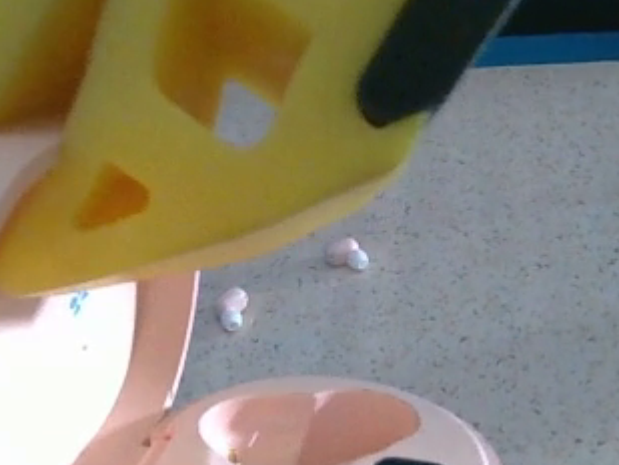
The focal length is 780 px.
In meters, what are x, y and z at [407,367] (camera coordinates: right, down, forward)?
(0.052, 0.071, 0.404)

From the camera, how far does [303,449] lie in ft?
0.296

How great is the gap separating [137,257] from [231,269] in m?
0.429

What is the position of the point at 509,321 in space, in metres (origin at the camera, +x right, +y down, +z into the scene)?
(0.109, 0.048, 0.418)

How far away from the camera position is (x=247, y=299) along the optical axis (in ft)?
1.516

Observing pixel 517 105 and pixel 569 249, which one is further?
pixel 517 105

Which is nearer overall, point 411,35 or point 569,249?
point 411,35

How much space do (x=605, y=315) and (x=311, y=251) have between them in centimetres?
17.8

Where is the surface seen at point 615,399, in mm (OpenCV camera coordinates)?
(148, 81, 369)

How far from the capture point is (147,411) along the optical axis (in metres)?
0.096

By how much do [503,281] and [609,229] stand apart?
0.077 meters

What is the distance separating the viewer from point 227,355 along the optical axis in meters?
0.431

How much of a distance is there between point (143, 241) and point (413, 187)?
47.1 cm

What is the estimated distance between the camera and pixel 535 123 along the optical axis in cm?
55.6

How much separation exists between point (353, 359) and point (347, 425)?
12.90 inches

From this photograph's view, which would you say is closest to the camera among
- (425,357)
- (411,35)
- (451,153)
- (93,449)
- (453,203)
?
(411,35)

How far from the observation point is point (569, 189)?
0.494 meters

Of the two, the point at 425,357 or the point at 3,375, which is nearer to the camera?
the point at 3,375

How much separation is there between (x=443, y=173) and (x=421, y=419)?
0.452 metres

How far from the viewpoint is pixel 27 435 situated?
0.074 metres

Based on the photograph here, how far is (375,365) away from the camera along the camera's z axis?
40.9 cm

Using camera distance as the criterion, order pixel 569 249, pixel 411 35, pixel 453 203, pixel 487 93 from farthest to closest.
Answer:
pixel 487 93
pixel 453 203
pixel 569 249
pixel 411 35

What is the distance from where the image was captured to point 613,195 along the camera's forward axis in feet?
1.588
